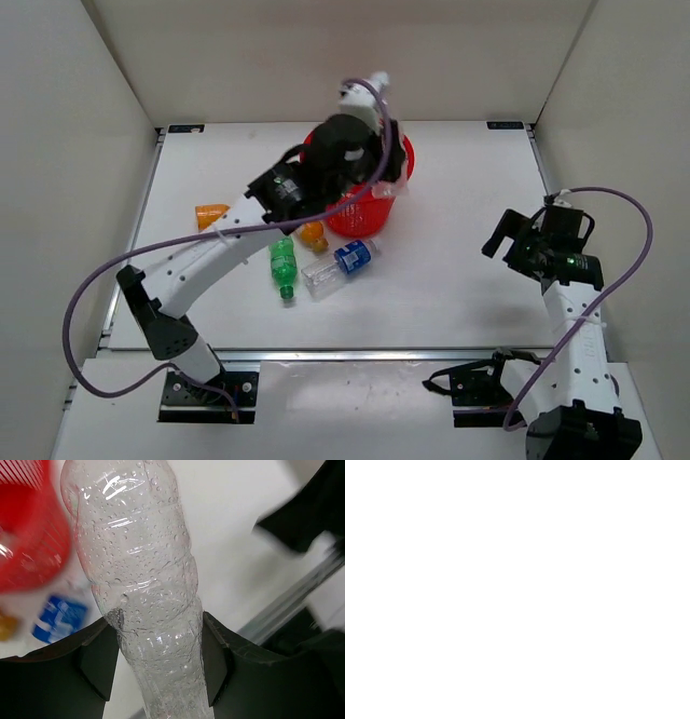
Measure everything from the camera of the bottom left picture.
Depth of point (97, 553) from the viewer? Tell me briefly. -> Along the camera's viewing axis, point (97, 553) is 11 cm out.
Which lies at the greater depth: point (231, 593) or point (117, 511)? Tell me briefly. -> Comparing how far point (231, 593) and point (117, 511) are from the camera, the farther is point (231, 593).
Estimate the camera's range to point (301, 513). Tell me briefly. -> Measured from the camera, point (301, 513) is 21 cm away.
